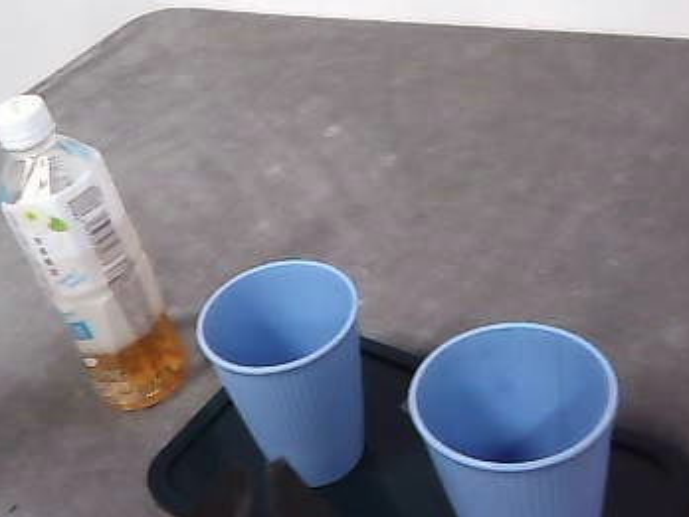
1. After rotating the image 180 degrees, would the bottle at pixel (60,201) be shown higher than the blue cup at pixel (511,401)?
No.
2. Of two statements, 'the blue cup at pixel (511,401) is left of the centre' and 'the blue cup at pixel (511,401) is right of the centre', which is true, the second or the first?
The second.
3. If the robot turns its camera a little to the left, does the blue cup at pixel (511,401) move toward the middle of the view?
No.
